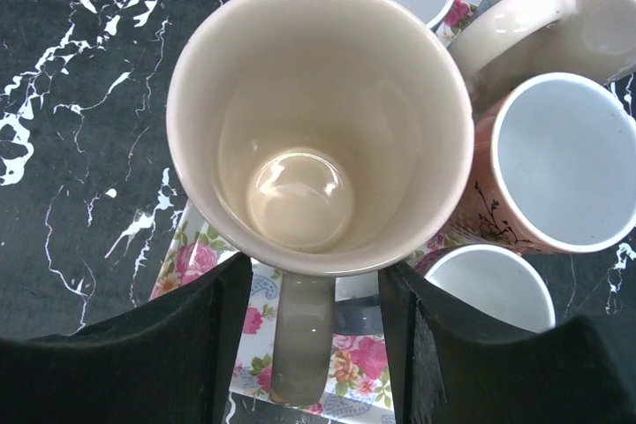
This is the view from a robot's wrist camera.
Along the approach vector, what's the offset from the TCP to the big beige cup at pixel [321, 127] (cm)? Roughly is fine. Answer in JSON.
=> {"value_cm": 5}
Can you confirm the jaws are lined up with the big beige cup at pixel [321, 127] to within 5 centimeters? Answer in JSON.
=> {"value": true}
